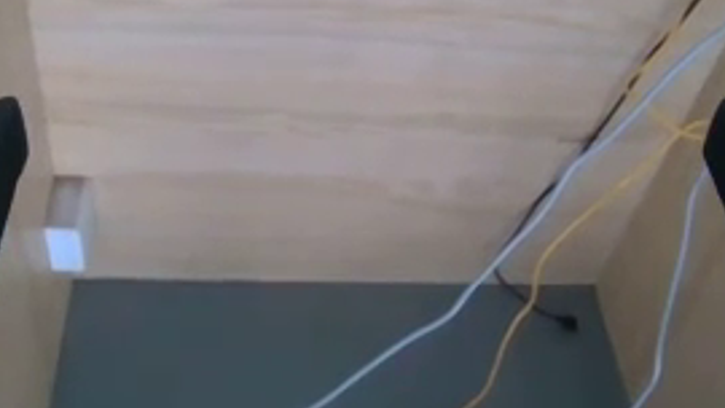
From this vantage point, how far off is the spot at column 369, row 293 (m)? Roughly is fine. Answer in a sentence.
The camera is separated from the spot at column 369, row 293 by 1.17 metres.
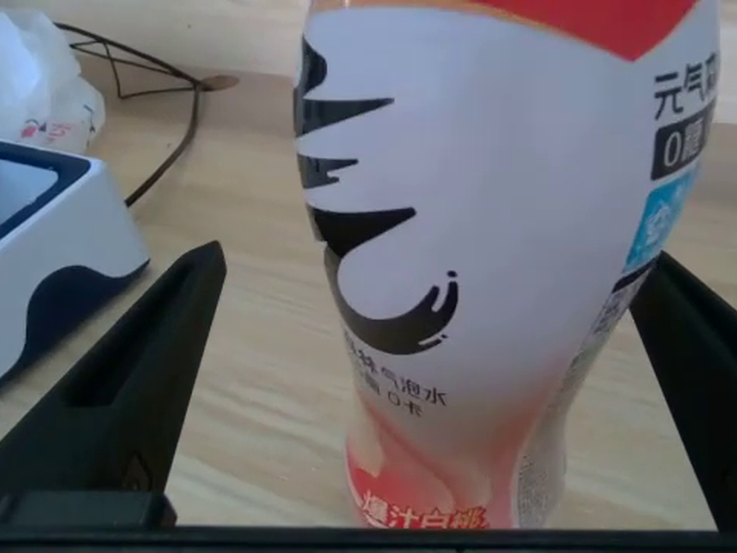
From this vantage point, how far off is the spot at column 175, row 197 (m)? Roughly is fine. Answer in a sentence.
The camera is separated from the spot at column 175, row 197 by 0.36 metres.
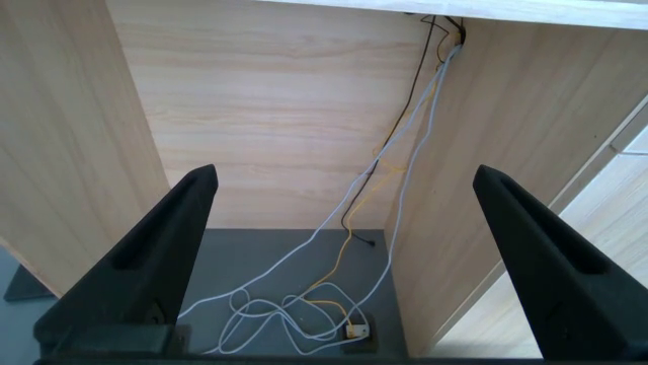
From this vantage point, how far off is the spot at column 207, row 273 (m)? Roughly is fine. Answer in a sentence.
The camera is separated from the spot at column 207, row 273 by 1.06 metres.
